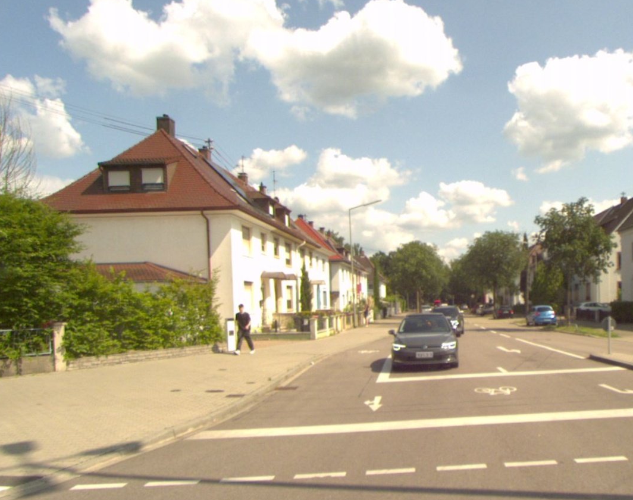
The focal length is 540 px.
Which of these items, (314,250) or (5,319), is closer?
(5,319)

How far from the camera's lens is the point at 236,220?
2803cm

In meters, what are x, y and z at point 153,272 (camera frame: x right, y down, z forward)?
(-6.93, 1.16, 26.53)

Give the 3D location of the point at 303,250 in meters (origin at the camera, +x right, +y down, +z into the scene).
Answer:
(-0.54, 0.13, 42.17)

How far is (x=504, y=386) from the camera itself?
34.1ft

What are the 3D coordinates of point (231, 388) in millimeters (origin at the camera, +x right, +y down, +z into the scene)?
(-1758, 3075, 12327)

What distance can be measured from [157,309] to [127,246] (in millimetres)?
11639

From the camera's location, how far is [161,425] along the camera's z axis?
871 centimetres

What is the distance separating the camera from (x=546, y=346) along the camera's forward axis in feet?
61.1

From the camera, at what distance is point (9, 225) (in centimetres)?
1415

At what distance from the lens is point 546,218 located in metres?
31.1

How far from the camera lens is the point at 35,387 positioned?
13493 millimetres

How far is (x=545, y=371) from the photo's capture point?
12172 mm

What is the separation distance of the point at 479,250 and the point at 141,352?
5321cm

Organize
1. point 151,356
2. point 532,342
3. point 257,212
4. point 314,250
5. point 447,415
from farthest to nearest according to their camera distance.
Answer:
point 314,250
point 257,212
point 532,342
point 151,356
point 447,415

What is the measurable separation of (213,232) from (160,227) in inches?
97.7

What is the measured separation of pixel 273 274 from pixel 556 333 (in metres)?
16.1

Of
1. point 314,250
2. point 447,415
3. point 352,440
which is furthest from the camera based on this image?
point 314,250

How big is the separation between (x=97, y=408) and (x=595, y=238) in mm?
28124

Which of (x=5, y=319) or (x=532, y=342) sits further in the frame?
(x=532, y=342)

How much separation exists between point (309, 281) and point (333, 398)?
27900 millimetres

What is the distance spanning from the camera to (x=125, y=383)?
44.8 feet

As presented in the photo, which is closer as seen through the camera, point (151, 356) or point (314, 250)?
point (151, 356)
